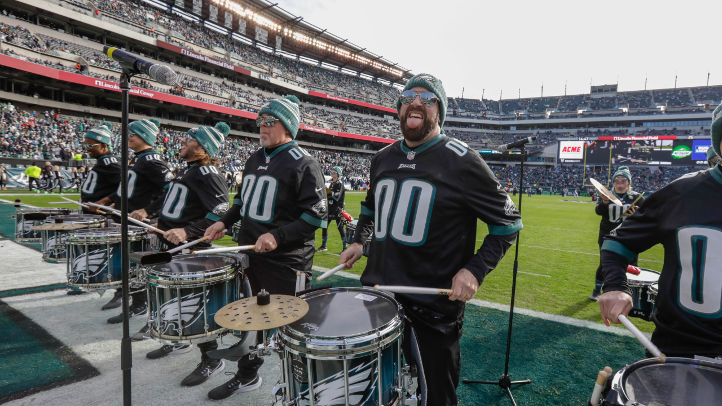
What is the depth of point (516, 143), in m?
3.23
